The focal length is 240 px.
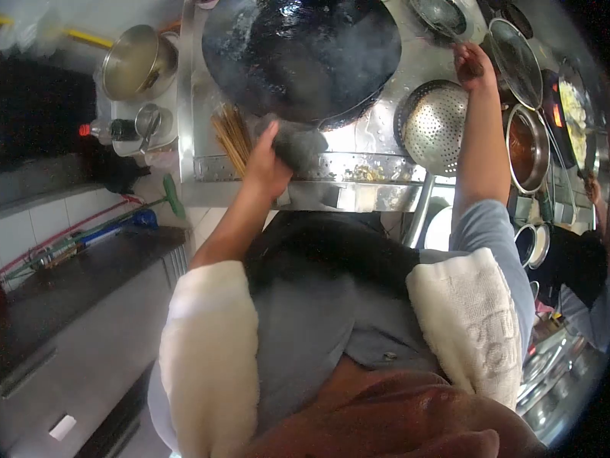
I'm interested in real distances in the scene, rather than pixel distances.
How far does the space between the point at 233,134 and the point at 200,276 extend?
46.7cm

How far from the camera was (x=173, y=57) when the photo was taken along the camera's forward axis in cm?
52.7

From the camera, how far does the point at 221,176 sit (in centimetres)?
65.7

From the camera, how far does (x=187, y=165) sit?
0.637 m

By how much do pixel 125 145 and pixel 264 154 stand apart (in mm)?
722

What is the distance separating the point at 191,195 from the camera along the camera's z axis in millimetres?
677

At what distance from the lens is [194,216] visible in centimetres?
142.4

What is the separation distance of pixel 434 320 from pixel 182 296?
0.214 metres

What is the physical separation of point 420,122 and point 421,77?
161 mm

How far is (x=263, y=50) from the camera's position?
44.7cm

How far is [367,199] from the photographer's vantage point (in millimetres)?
608

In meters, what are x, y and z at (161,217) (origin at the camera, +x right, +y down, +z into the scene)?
(-1.014, -0.072, 1.436)

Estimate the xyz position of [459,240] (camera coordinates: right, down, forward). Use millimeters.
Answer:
(215, 18, 271)

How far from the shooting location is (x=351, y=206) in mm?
611

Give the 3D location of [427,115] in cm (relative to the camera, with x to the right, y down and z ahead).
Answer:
(34.8, -29.8, 52.2)

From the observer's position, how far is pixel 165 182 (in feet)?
4.473
